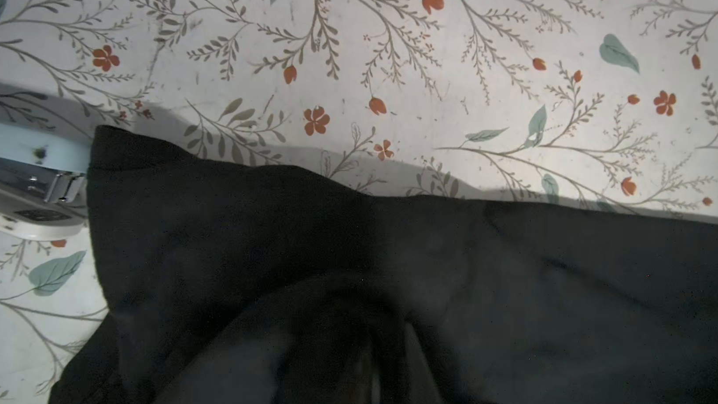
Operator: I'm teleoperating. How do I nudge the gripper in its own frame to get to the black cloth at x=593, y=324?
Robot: 12.5 centimeters to the right, 6.5 centimeters down, 5.6 centimeters forward.
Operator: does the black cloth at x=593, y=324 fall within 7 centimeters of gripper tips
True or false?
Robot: False.
